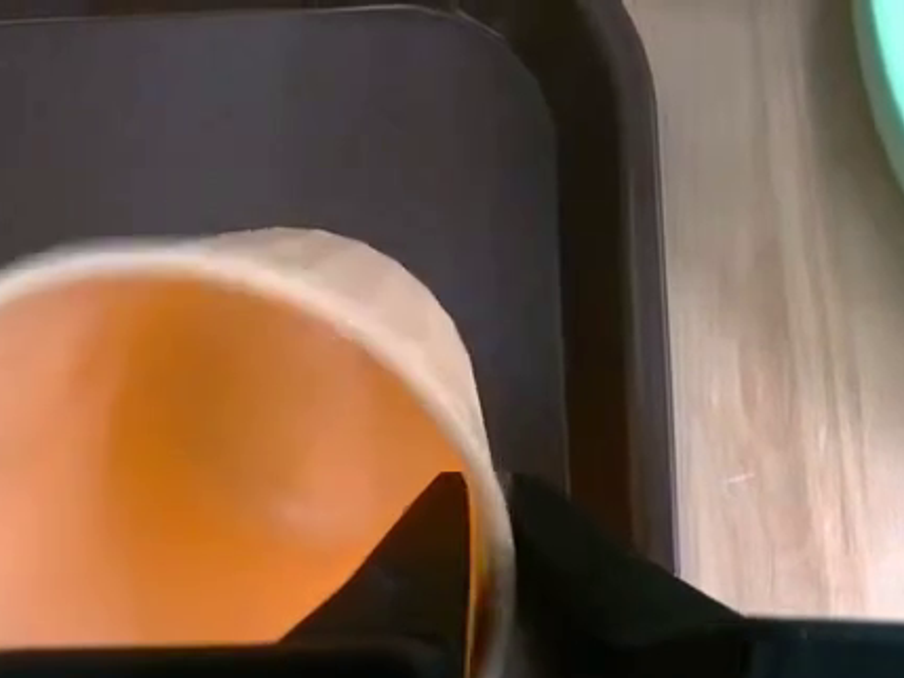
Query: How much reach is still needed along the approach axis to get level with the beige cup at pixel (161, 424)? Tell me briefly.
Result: 4.0 cm.
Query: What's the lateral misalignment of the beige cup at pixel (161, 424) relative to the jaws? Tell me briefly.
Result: Estimate: 6.6 cm to the left.
